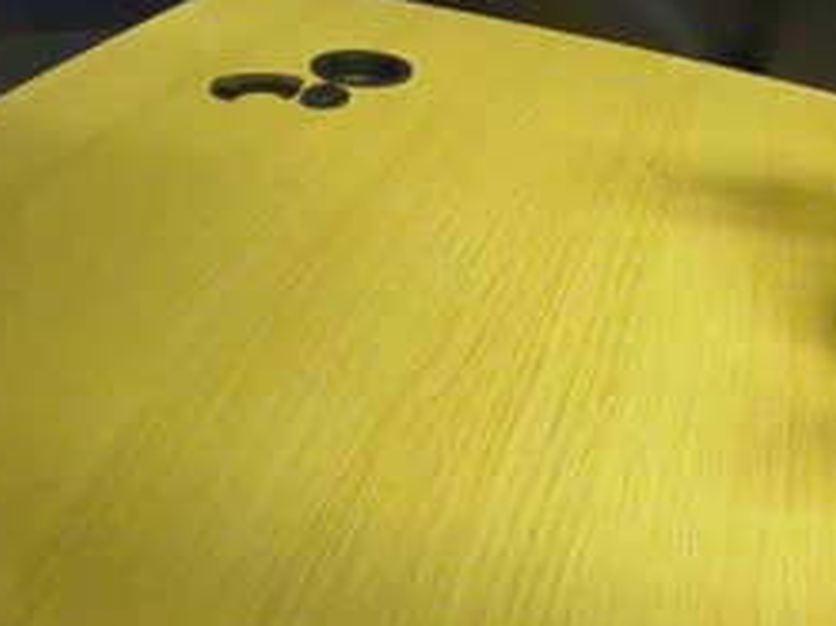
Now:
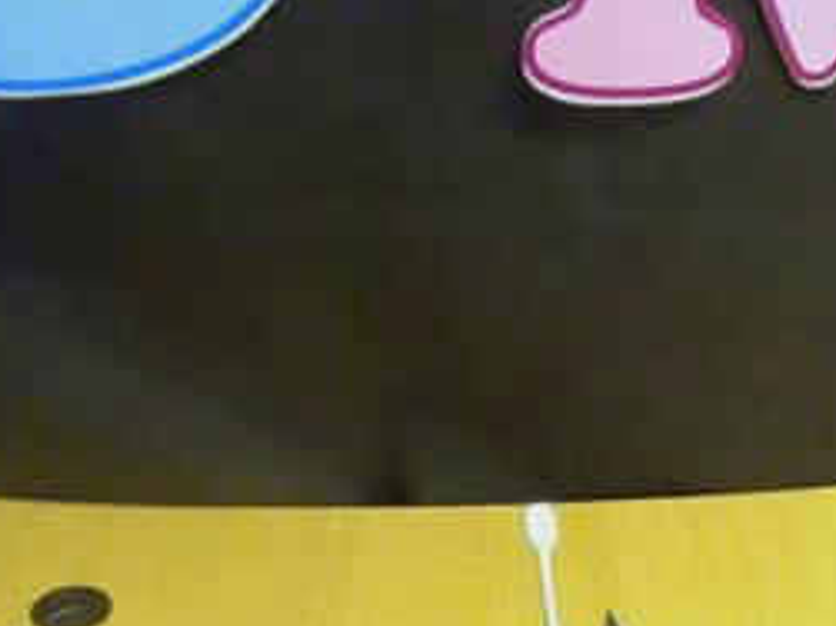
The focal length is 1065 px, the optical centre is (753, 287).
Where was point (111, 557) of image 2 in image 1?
[417, 40]
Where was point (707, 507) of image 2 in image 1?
out of view
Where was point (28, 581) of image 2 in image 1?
[312, 41]
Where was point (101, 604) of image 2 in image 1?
[398, 71]
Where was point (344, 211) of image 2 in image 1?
out of view
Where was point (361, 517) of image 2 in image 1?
[703, 68]
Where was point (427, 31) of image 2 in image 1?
out of view
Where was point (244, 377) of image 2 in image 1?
out of view
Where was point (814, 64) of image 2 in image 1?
out of view
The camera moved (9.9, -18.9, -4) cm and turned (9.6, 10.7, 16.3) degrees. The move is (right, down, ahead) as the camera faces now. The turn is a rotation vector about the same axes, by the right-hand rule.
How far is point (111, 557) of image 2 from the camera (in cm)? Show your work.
Same point in image 1: (417, 40)
Lens distortion: too large to triangulate
Estimated depth ≈ 58.3 cm
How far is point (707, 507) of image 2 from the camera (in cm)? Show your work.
Same point in image 1: out of view, so can't triangulate
Estimated depth ≈ 74.2 cm
